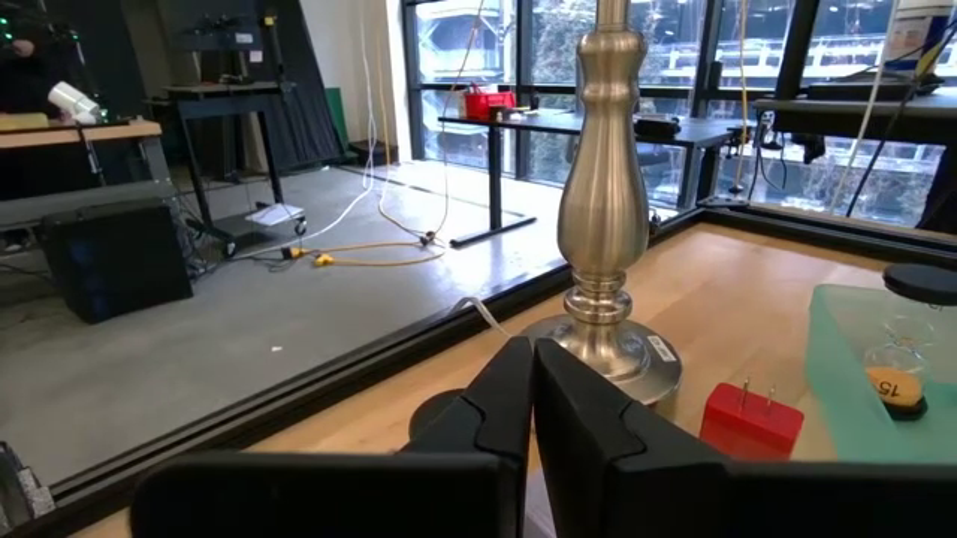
### Gripper vs the small red block in the camera picture: move up or move down to point straight at it? Answer in a sentence.
Move down in the image.

### how much left or right till im lined up with the small red block
Give it in cm. Tell me briefly.
Probably 13.8 centimeters right.

### How far does the hand have to reach forward to get level with the small red block? Give it in cm. Tell me briefly.
12.4 centimeters forward.

